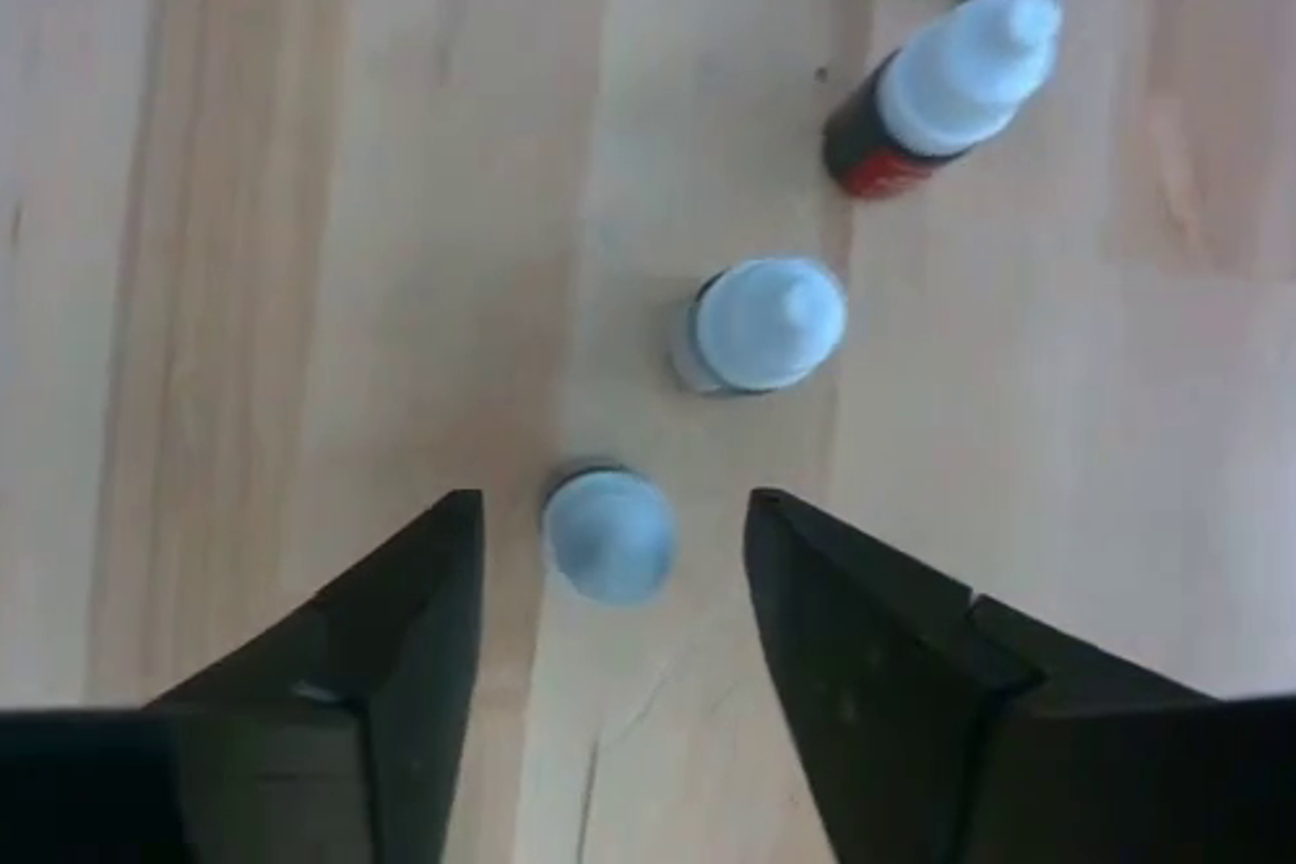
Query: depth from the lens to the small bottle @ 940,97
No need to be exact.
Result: Around 11 centimetres
